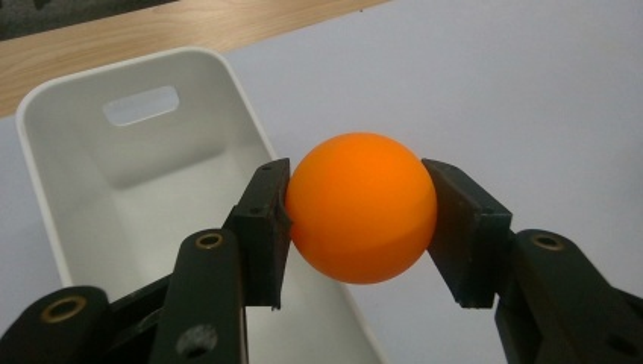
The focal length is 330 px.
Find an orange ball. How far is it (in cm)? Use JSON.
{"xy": [360, 194], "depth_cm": 8.4}
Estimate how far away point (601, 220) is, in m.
0.290
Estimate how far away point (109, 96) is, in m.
0.177
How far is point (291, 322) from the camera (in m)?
0.221
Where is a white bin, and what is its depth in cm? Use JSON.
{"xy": [146, 146], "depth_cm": 21.6}
